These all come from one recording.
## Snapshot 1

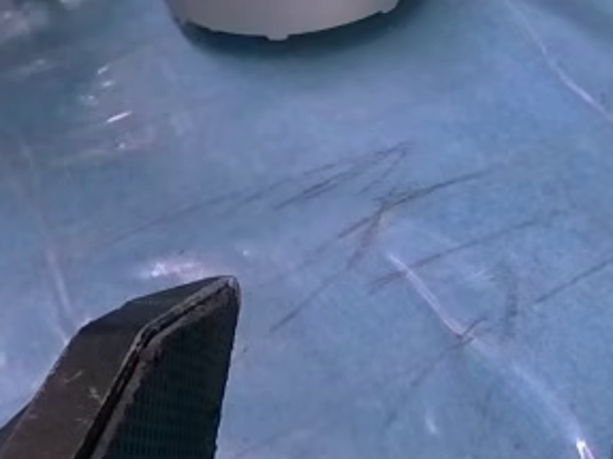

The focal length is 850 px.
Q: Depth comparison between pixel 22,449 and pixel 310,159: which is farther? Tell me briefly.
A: I'd go with pixel 310,159.
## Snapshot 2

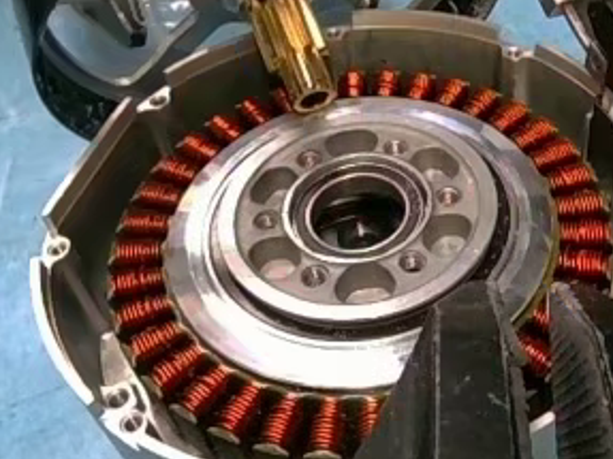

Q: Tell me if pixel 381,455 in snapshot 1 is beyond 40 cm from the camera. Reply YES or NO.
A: NO
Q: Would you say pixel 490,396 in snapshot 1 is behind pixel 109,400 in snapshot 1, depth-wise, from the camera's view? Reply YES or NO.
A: YES
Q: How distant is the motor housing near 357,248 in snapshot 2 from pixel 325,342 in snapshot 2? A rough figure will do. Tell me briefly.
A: Roughly 2 cm in a straight line.
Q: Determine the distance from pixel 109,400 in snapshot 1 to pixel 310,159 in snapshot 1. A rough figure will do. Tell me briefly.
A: Straight line: 16 cm.
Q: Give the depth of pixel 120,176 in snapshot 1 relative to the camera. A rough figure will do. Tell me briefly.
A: The camera is 24 cm from pixel 120,176 in snapshot 1.
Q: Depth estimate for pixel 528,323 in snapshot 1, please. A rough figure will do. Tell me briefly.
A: About 18 cm.
